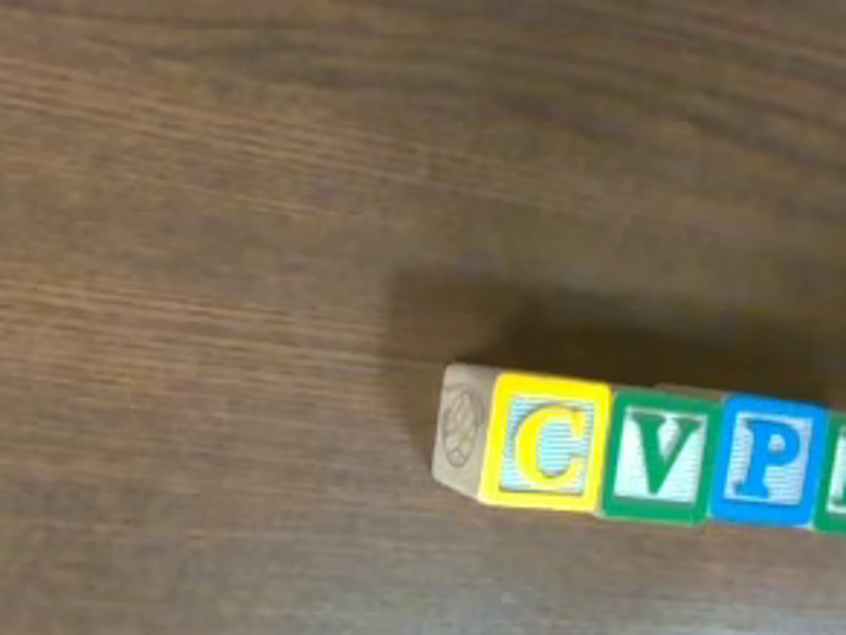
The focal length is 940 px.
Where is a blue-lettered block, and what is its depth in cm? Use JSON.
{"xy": [769, 465], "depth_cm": 22.7}
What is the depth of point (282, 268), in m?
0.226
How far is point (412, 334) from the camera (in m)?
0.235
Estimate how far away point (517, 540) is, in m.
0.247
